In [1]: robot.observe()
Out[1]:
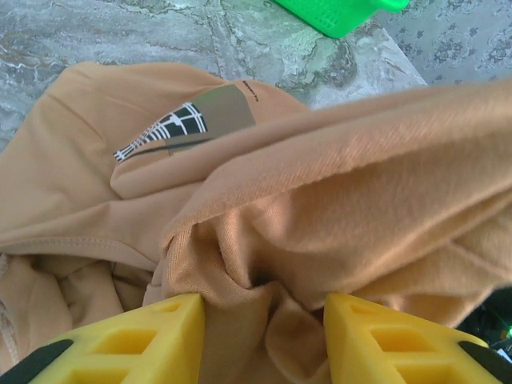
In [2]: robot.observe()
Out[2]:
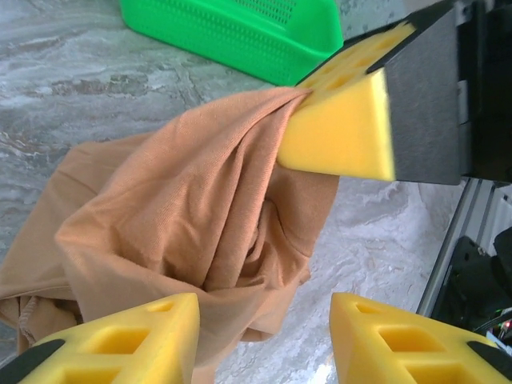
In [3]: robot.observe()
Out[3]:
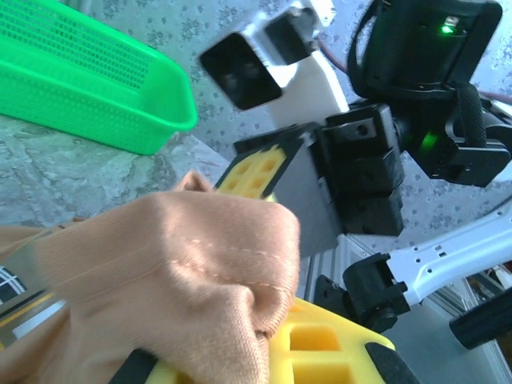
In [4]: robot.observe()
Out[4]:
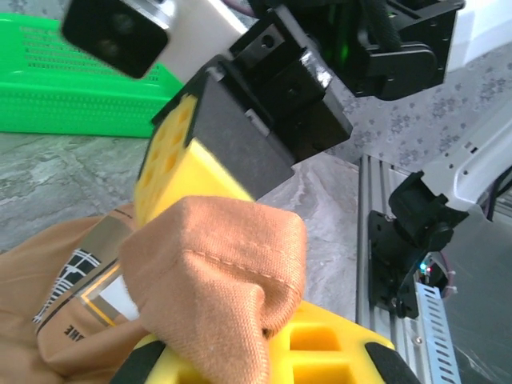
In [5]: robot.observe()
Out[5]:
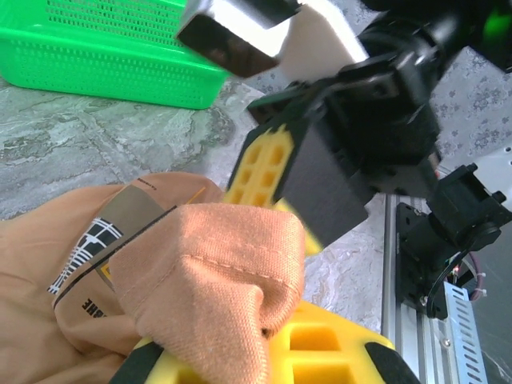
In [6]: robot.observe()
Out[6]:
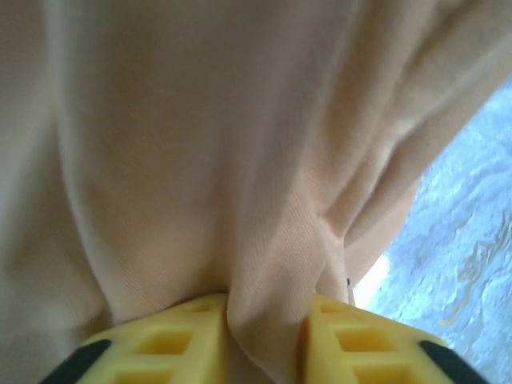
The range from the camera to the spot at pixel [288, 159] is 0.064 m.
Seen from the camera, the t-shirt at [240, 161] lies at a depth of 0.070 m.
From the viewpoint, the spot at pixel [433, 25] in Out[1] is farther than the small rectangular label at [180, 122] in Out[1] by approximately 0.332 m.
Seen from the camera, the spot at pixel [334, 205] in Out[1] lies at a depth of 0.081 m.
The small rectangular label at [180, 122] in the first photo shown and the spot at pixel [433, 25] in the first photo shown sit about 0.561 m from each other.
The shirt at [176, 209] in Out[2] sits 0.108 m from the camera.
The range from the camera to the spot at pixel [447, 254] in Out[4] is 0.554 m.
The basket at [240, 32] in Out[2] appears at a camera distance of 0.449 m.
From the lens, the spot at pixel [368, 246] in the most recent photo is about 0.148 m away.
